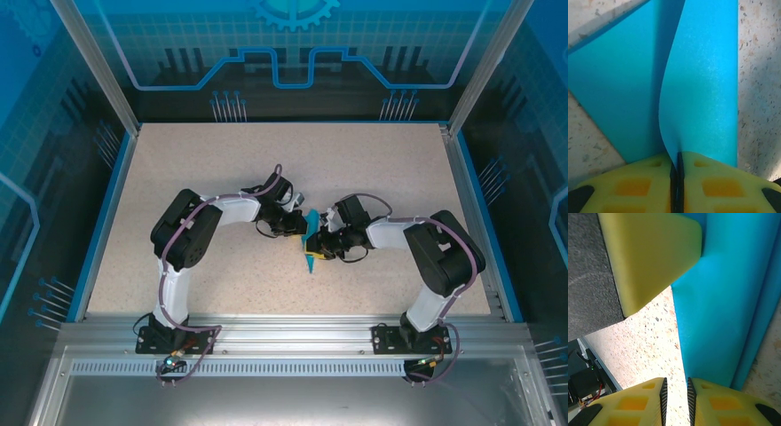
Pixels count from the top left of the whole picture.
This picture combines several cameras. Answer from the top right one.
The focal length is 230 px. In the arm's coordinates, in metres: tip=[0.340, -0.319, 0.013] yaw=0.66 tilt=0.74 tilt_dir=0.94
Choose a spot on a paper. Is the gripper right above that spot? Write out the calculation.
Paper: pixel (704, 53)
Where the gripper would land: (673, 159)
Gap right in the picture: about 0.011 m
Gap up in the picture: about 0.043 m
Picture right, in the arm's axes = (cos(yaw), sin(yaw)) = (cos(0.66), sin(0.66)) = (0.790, 0.613)
Picture up, in the arm's axes = (-sin(yaw), cos(yaw)) = (-0.613, 0.790)
Move = gap right * picture right + gap up * picture up = 0.011 * (0.790, 0.613) + 0.043 * (-0.613, 0.790) = (-0.018, 0.041) m
Goal = tip + move = (0.340, -0.319) + (-0.018, 0.041) = (0.322, -0.278) m
Length of the move = sqrt((-0.018)^2 + 0.041^2) = 0.045 m
Lined up (within 0.02 m)? 0.045 >= 0.02, so no
